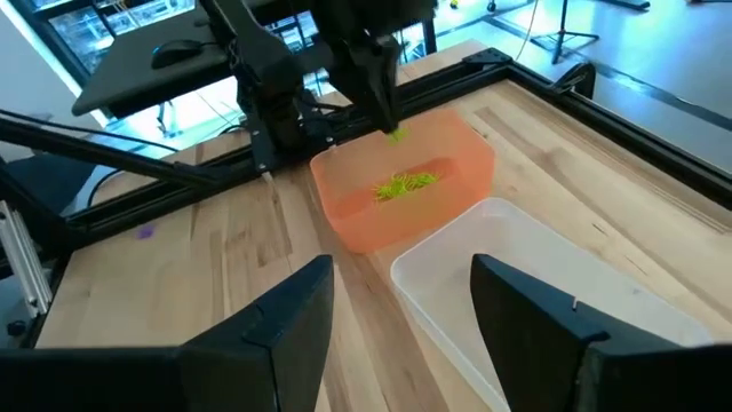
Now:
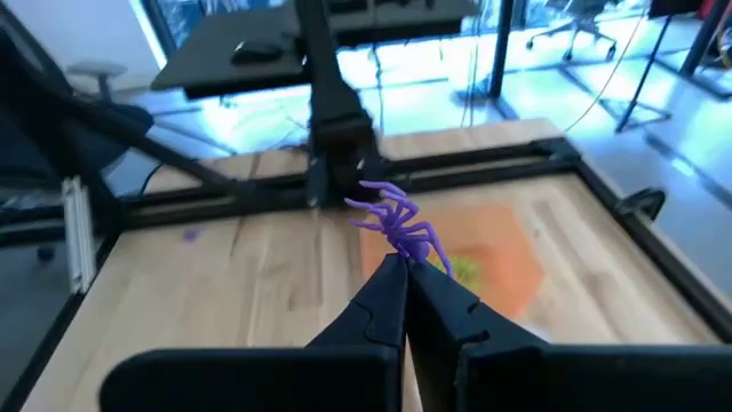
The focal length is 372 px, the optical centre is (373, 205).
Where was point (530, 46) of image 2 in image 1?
[454, 6]
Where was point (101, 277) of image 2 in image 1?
[59, 295]
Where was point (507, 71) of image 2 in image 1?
[438, 34]
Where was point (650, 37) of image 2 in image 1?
out of view
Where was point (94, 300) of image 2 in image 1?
[55, 319]
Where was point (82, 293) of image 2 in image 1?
[43, 315]
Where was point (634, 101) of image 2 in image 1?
[562, 31]
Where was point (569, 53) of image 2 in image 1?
[492, 3]
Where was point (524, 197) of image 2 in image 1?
[466, 109]
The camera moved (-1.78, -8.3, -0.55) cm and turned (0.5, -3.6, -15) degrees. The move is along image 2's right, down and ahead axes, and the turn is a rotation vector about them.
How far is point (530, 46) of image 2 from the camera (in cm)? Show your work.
Same point in image 1: (454, 6)
Lens distortion: small
Corrected for the turn = (454, 6) rotated by (-0.5, 3.6, 15) degrees = (528, 37)
Parallax in y = 37 - 46 = -9 px, too small to triangulate
Estimated depth ~ 320.8 cm
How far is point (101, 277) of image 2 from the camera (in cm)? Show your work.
Same point in image 1: (59, 295)
Lens distortion: small
Corrected for the turn = (59, 295) rotated by (-0.5, 3.6, 15) degrees = (84, 216)
Parallax in y = 216 - 277 = -61 px
Pixels from centre = 216 - 205 = 11 px
Depth = (focal length * move down - pixels from centre * move ahead) / parallax = (372 * (-8.3) - 11 * (-0.55)) / (-61) = (-3087.6 - (-6.05)) / (-61) = -3081.55 / (-61) = 50.5 cm
